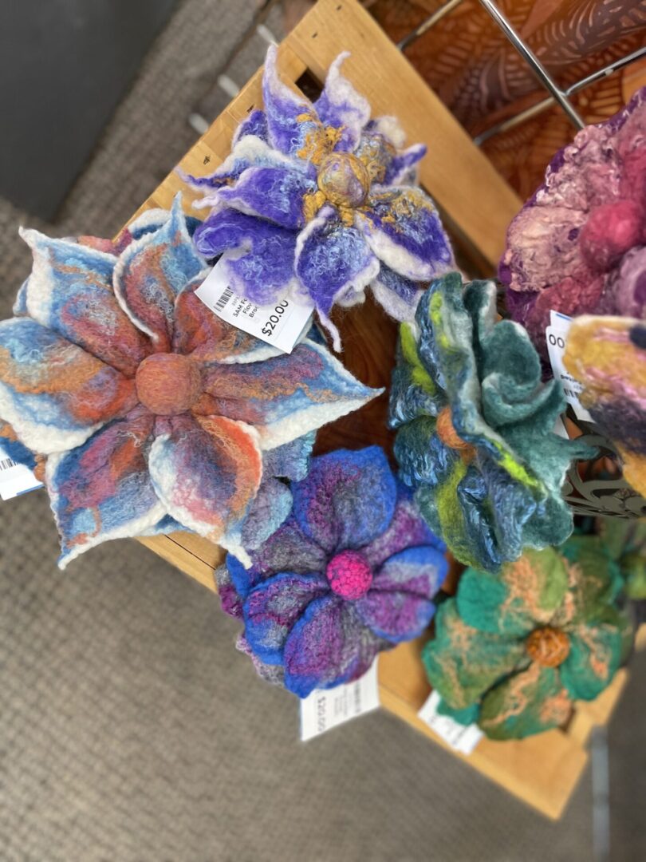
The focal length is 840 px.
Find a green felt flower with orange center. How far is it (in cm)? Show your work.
Position in the image: (529, 639)
Edges: (440, 710), (617, 567)
Size in pixels = √((617 - 440)² + (710 - 567)²) = 228 px
Physical size ≈ 13.4 cm
Distance from the camera = focal length · physical size / size in pixels = 840 · 13.4 / 228 = 49.4 cm
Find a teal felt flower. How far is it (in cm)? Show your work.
Position in the image: (478, 428)
Edges: (442, 278), (512, 559)
Size in pixels = √((512 - 442)² + (559 - 278)²) = 290 px
Physical size ≈ 11.5 cm
Distance from the camera = focal length · physical size / size in pixels = 840 · 11.5 / 290 = 33.3 cm
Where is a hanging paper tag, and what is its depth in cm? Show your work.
Position in the image: (254, 315)
Edges: (201, 284), (301, 334)
Size in pixels = √((301 - 201)² + (334 - 284)²) = 112 px
Physical size ≈ 5.0 cm
Distance from the camera = focal length · physical size / size in pixels = 840 · 5.0 / 112 = 37.5 cm
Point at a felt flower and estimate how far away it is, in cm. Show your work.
Position in the image: (322, 205)
Edges: (239, 130), (418, 290)
Size in pixels = √((418 - 239)² + (290 - 130)²) = 240 px
Physical size ≈ 10.6 cm
Distance from the camera = focal length · physical size / size in pixels = 840 · 10.6 / 240 = 37.1 cm
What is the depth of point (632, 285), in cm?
28.8
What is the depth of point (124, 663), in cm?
61.2
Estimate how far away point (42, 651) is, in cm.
58.7
